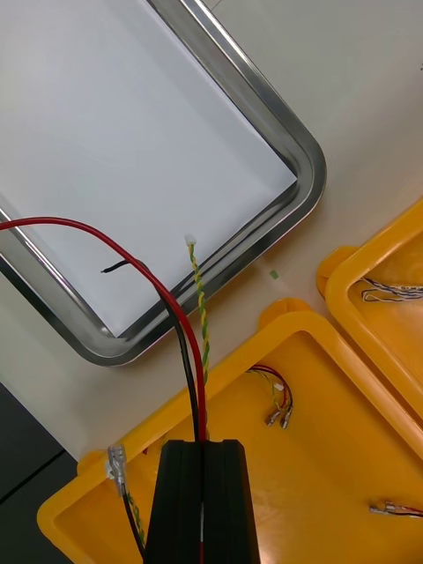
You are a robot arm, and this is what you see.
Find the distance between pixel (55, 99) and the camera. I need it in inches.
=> 11.3 inches
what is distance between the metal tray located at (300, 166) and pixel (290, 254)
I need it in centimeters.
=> 7.2 centimeters
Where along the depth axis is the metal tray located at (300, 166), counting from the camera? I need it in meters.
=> 0.264 meters
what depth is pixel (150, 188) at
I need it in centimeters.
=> 29.4 centimeters
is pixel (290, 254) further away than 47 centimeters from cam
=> No
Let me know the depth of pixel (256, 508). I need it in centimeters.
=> 34.6 centimeters
